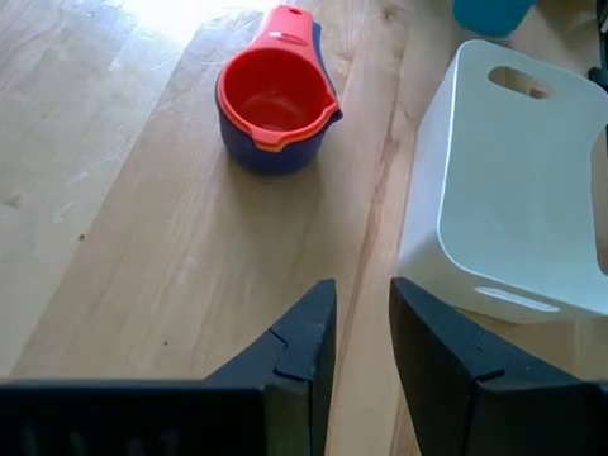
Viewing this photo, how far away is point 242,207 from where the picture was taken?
31.1 cm

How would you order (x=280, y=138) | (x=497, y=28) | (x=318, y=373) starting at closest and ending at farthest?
(x=318, y=373) < (x=280, y=138) < (x=497, y=28)

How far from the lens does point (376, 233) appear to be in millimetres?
322

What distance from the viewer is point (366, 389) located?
275mm

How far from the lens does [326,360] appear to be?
3.02 inches

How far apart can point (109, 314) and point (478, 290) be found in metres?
0.235

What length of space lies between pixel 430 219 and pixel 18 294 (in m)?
0.262

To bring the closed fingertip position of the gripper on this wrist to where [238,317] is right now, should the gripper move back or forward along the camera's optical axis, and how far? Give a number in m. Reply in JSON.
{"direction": "forward", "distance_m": 0.171}

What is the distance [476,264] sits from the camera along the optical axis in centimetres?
32.5

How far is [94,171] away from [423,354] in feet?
0.955

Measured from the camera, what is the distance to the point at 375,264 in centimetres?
31.2

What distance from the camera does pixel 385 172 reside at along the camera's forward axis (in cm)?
34.6

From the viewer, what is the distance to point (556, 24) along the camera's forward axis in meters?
0.474

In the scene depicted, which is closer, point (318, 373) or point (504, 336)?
point (318, 373)

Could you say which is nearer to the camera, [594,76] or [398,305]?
[398,305]

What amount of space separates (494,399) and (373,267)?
0.260 metres

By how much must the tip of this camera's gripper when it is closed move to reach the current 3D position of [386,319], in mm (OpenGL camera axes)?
(45, -47, -187)

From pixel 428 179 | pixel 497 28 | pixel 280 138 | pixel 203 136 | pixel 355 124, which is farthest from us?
pixel 497 28

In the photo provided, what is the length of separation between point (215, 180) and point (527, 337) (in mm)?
270

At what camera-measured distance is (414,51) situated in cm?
40.9

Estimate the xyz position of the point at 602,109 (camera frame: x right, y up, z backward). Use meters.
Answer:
(0.241, 0.096, -0.317)

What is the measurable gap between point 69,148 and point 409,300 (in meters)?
0.299

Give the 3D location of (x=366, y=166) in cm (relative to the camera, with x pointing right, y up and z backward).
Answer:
(5.3, 5.2, -34.5)

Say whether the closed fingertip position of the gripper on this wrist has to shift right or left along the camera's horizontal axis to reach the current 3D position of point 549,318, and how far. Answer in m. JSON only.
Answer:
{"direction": "right", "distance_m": 0.154}

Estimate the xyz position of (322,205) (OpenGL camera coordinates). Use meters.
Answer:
(0.015, 0.017, -0.323)

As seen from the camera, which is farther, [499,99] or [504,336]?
[499,99]

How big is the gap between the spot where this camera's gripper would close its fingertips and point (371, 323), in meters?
0.193
